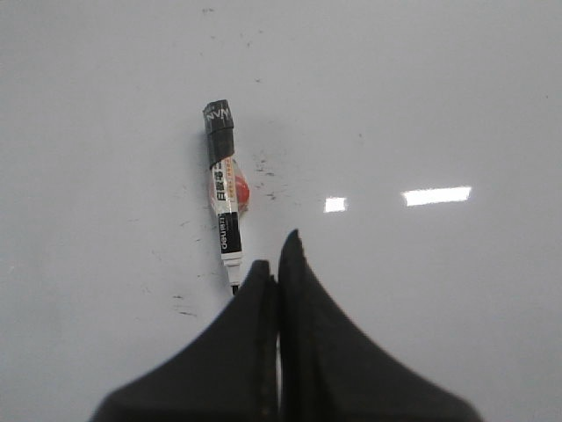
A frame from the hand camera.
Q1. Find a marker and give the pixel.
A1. column 226, row 207

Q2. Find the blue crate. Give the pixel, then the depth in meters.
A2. I can't see the blue crate here.

